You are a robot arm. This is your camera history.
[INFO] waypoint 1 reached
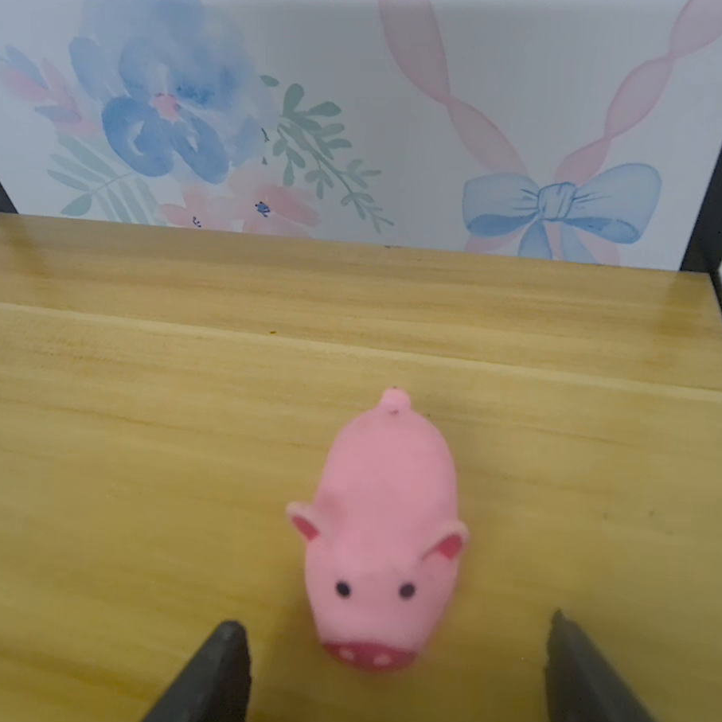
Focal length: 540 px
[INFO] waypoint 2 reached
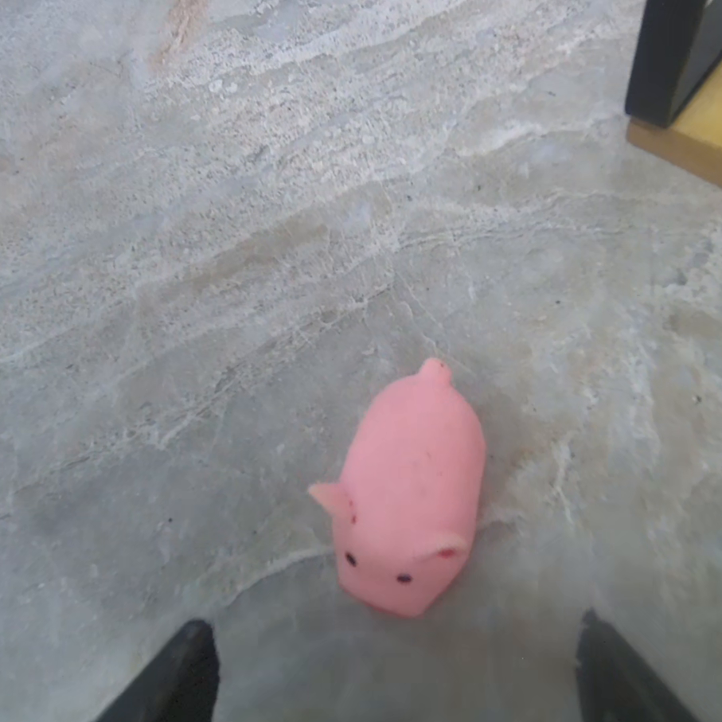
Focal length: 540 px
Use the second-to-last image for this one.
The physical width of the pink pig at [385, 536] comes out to 2.9 cm.
